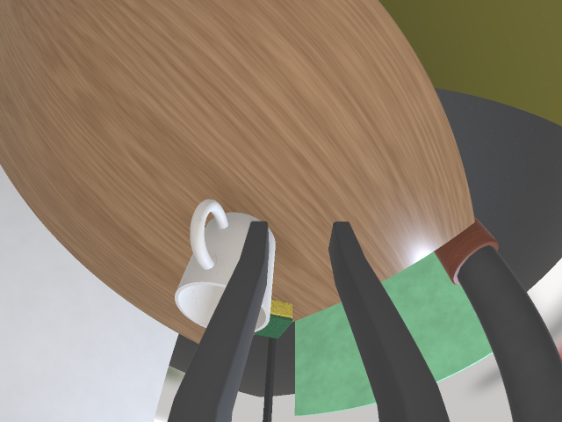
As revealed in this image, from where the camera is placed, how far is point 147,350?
17.65 inches

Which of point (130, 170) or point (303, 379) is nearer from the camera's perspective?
point (130, 170)

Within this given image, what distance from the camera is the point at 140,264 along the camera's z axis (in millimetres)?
265

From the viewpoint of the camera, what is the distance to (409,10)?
12.95 inches

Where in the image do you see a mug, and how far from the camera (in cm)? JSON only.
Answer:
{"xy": [221, 265], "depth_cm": 15.4}

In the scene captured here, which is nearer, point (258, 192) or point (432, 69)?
point (258, 192)

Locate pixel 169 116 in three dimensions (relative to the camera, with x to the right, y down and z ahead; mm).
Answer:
(-94, -80, 162)

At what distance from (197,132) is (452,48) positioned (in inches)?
22.46

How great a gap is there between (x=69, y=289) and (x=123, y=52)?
56.4 centimetres

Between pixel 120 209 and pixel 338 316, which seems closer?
pixel 120 209

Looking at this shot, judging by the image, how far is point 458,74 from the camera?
0.356 metres

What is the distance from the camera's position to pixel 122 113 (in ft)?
0.516

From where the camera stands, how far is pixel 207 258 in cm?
14.5

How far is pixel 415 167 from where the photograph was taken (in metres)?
0.178

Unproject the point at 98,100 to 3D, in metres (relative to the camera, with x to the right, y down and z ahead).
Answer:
(-0.176, -0.107, 0.147)

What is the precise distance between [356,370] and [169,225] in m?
0.563

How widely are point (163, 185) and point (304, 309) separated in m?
0.245

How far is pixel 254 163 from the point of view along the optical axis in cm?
18.4
